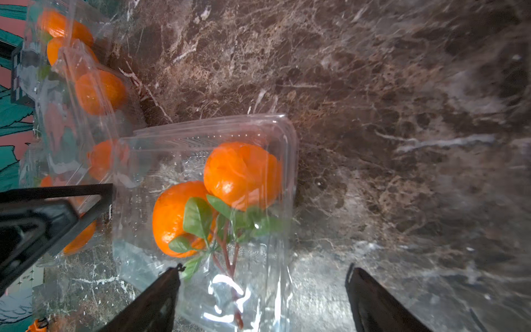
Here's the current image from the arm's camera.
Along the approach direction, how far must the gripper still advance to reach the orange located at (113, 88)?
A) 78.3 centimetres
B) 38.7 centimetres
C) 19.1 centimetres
C

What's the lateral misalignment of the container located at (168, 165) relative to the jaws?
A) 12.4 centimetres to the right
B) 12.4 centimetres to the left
B

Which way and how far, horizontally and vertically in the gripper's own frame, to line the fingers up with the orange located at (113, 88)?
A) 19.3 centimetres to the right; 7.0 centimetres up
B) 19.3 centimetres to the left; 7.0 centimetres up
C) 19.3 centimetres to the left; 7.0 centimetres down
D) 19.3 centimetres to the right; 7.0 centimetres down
B

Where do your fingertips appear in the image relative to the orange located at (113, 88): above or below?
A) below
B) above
A

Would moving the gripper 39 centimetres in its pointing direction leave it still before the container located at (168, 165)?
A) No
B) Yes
A

